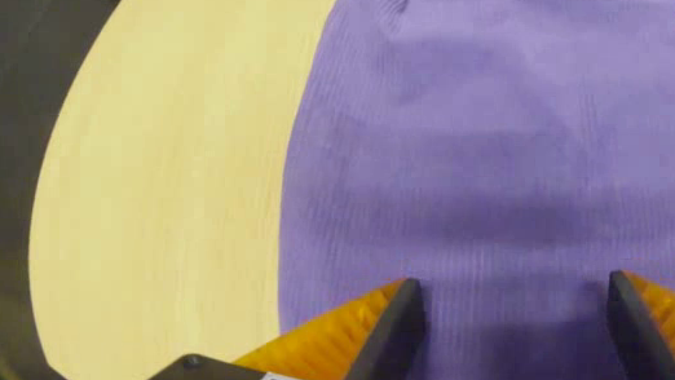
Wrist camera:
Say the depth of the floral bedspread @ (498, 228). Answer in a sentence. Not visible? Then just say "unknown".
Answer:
unknown
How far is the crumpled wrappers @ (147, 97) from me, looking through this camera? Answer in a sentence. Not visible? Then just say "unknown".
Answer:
unknown
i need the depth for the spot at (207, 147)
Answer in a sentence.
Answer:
The image puts the spot at (207, 147) at a depth of 24.3 centimeters.
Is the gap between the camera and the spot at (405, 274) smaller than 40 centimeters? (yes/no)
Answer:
yes
